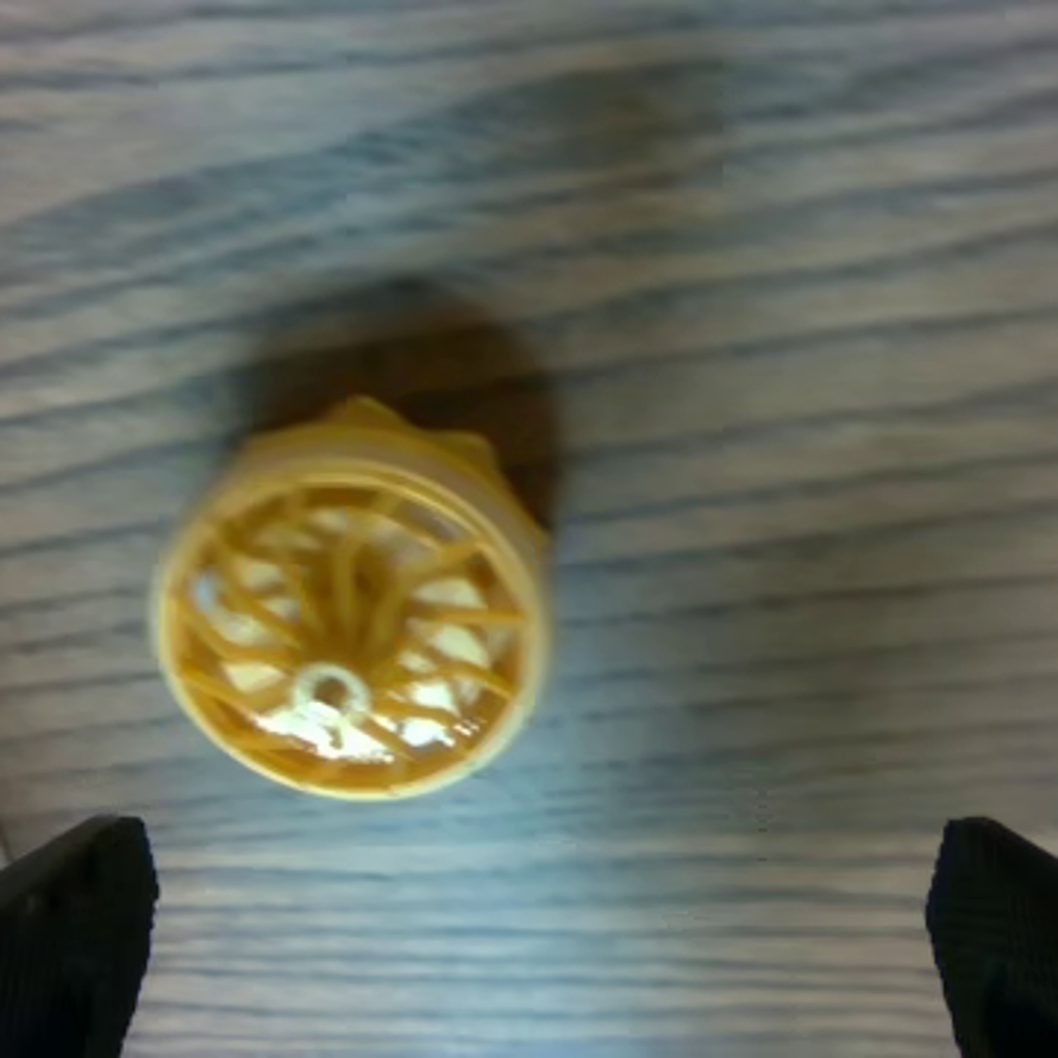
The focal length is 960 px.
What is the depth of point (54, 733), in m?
0.158
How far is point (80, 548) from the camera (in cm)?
14.4
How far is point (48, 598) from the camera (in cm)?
14.8
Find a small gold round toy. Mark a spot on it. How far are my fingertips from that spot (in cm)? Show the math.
Where the fingertips would meet: pixel (524, 875), depth ~ 9.5 cm
Small gold round toy: pixel (354, 642), depth ~ 11.4 cm
Forward = object depth - fingertip depth = 11.4 - 9.5 = 1.9 cm
Right of the fingertips ~ -2.0 cm
Down from the fingertips ~ -2.1 cm
Straight-line distance = sqrt(forward**2 + right**2 + down**2) = sqrt(1.9**2 + (-2.0)**2 + (-2.1)**2) = 3.5 cm
